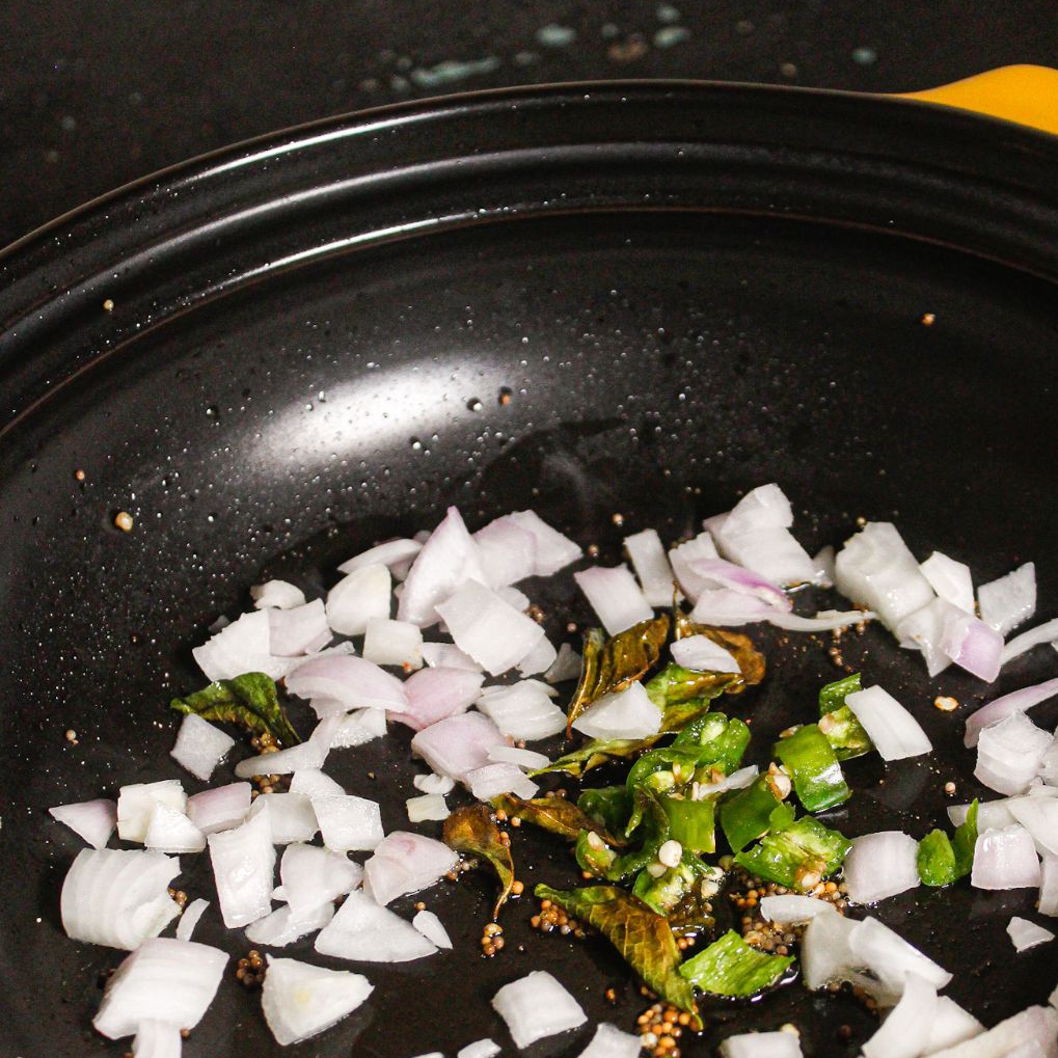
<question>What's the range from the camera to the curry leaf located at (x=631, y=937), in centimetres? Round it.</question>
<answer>32 centimetres</answer>
